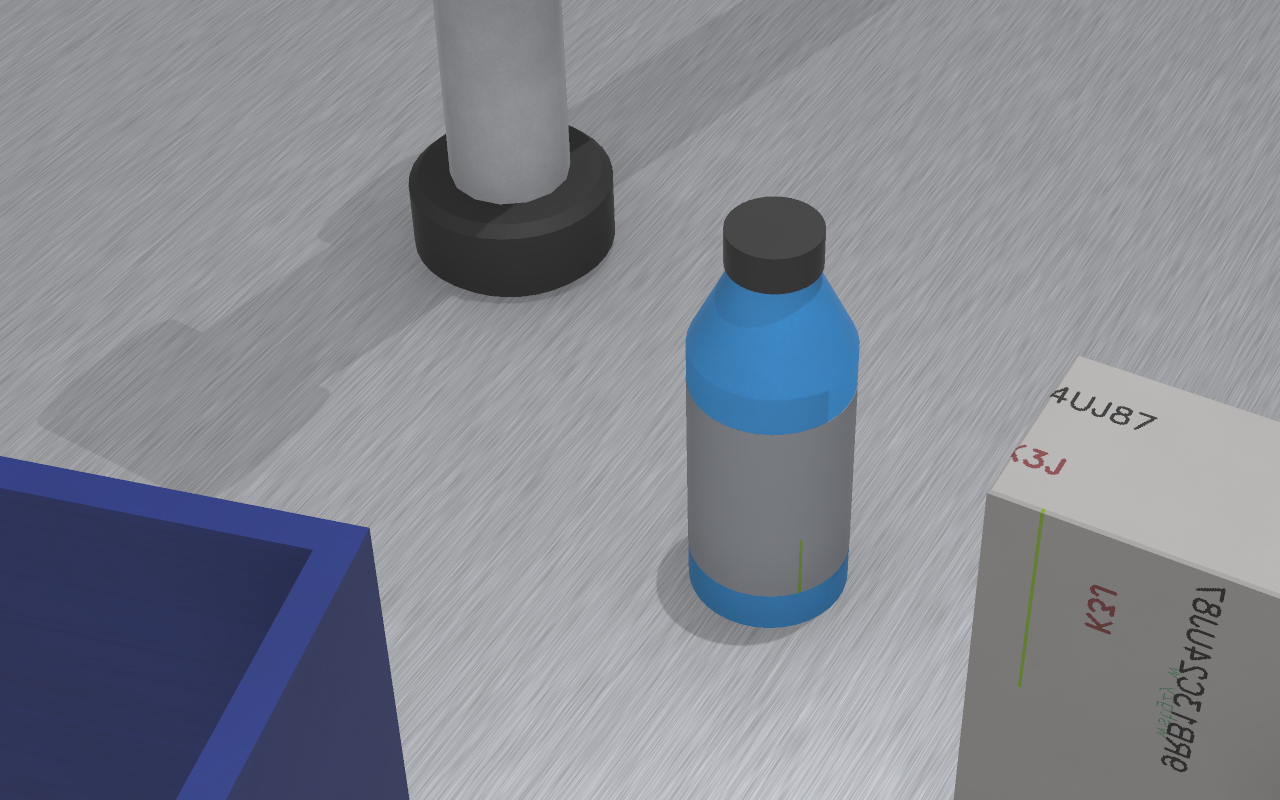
Work out how far the bottle @ x=771, y=423 is from the camera's viewpoint. ~0.680 metres.
If you measured from the camera, how much farther would the point at x=914, y=116 be than the point at x=1032, y=695? ~0.345 metres.
I need to know which is nearer the camera, the point at x=1116, y=701 or the point at x=278, y=677. The point at x=278, y=677.
Let me know the depth of the point at x=976, y=557. ~0.762 metres.
Quick check: how far is the point at x=554, y=578 from the bottle @ x=771, y=423? ~0.117 metres.
From the camera's point of view, which is nearer: the point at x=554, y=578 or the point at x=1013, y=527? The point at x=1013, y=527.
